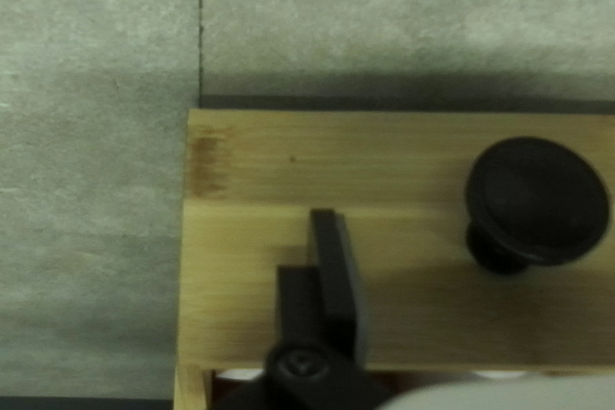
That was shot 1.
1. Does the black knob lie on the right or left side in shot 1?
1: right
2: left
1
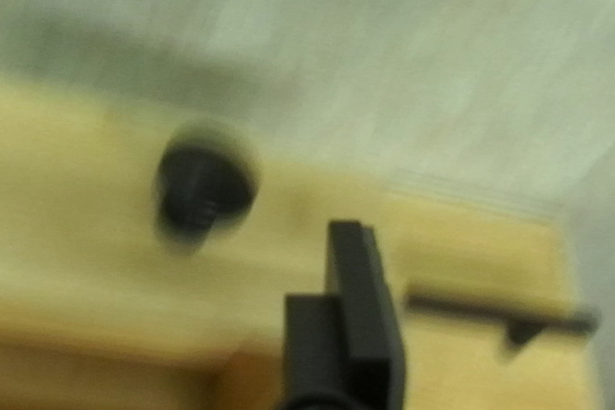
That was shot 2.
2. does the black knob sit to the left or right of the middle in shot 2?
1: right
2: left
2
